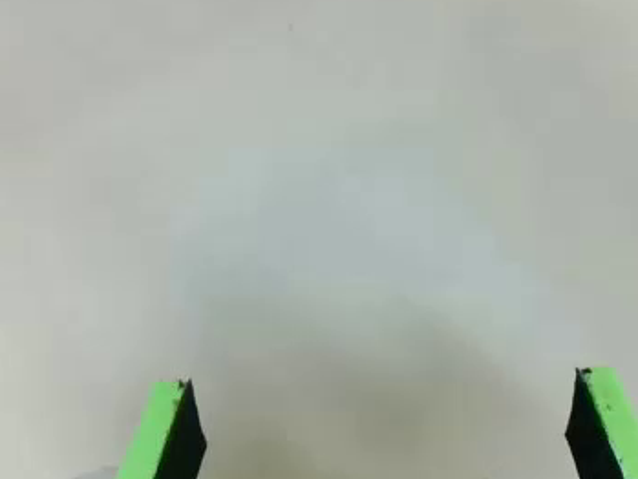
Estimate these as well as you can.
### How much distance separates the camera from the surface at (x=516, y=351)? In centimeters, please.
25.2 cm.

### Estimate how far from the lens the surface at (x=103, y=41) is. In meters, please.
0.248 m.

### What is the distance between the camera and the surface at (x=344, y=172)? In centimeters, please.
25.1 cm.

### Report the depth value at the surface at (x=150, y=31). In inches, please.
9.8 in.

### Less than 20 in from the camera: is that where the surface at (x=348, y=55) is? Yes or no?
Yes.

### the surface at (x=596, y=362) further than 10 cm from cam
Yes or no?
Yes.

